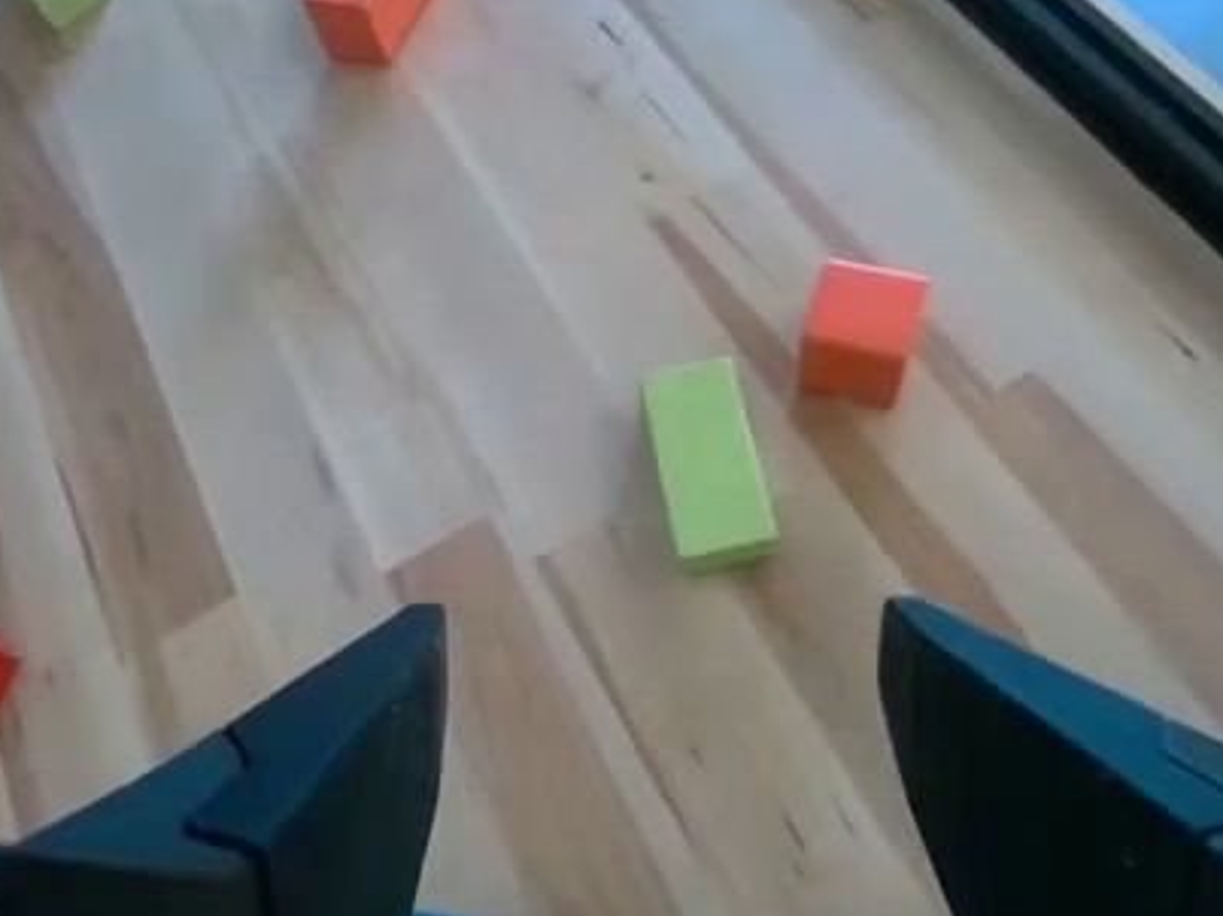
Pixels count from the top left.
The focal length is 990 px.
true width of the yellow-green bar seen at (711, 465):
2.9 centimeters
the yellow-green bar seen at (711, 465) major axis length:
6.3 centimeters
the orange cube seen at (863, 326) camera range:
28.3 centimeters
